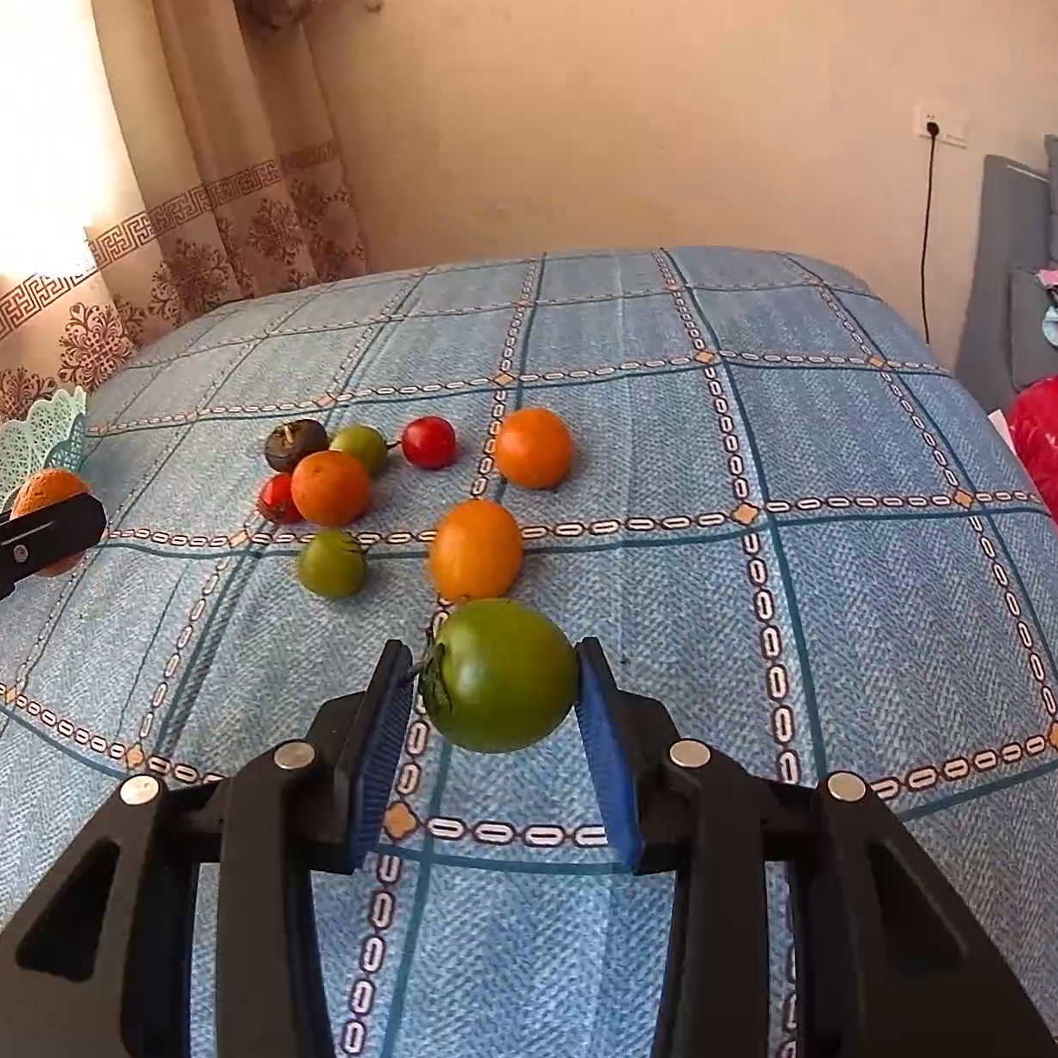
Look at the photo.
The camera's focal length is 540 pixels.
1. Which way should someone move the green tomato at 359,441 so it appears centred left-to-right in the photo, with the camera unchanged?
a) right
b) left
a)
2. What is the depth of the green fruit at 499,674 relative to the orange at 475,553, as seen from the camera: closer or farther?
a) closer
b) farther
a)
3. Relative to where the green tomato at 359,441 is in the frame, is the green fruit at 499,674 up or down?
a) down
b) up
a)
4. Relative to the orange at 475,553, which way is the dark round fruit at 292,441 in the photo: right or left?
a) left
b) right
a)
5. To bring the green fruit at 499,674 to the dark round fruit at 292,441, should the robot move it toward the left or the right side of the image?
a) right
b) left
b)
